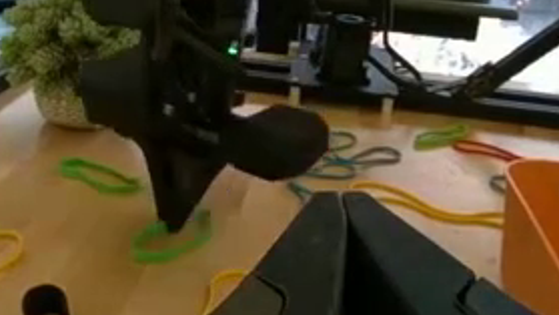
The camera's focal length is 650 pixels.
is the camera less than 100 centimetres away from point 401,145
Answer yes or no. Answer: yes
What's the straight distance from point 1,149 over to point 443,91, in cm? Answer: 47.9 centimetres
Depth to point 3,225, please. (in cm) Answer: 43.9 centimetres
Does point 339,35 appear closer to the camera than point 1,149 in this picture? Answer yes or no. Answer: no
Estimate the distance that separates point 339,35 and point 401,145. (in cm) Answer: 15.8 centimetres
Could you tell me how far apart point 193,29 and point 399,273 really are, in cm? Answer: 28.4 centimetres
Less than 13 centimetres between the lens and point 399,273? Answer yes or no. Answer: yes
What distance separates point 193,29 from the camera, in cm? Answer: 34.2 centimetres
